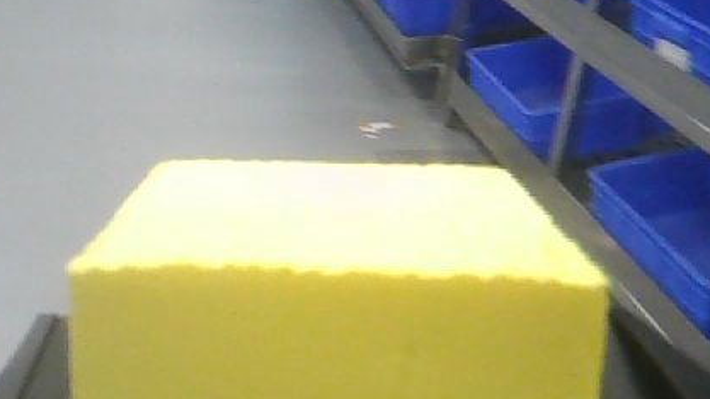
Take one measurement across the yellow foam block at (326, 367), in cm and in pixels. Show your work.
Actual span ≈ 5.0 cm
Edge pixels: (70, 367), (601, 367)
Span in pixels = 601 - 70 = 531 px
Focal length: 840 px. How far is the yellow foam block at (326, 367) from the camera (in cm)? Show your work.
Depth = focal length * actual span / span in pixels = 840 * 5.0 / 531 = 7.9 cm
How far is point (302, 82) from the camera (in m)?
2.592
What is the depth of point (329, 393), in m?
0.079
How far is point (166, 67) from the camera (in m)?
2.581
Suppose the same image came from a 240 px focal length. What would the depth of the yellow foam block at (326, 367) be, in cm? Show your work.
Depth = focal length * actual span / span in pixels = 240 * 5.0 / 531 = 2.3 cm
